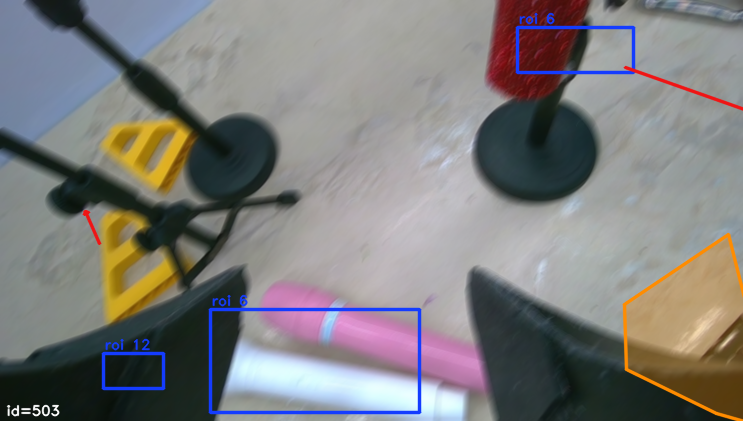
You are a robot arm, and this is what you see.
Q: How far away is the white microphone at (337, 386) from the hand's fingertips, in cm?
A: 18.1
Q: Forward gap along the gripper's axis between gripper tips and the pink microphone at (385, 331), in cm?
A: 4.8
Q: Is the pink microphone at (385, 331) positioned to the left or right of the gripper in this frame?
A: right
